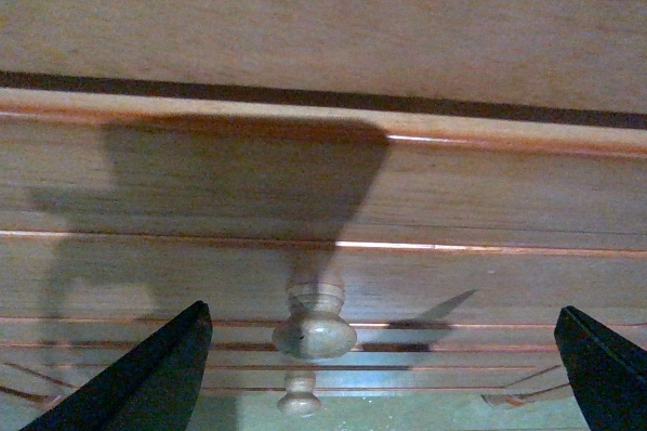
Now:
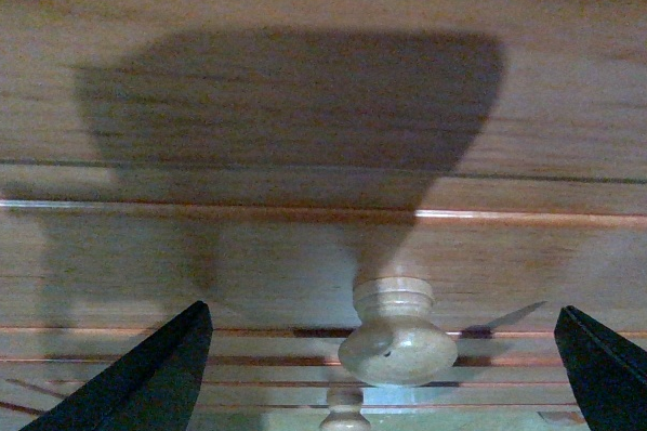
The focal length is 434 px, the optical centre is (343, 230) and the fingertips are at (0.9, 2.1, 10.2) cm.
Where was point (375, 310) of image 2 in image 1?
[298, 307]
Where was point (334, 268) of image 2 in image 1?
[271, 277]
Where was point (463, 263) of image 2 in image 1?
[359, 274]
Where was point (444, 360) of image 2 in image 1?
[343, 341]
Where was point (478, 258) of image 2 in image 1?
[366, 273]
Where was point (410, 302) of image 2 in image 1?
[323, 301]
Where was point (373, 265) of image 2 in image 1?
[294, 276]
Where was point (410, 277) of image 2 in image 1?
[324, 283]
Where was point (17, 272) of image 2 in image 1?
[26, 277]
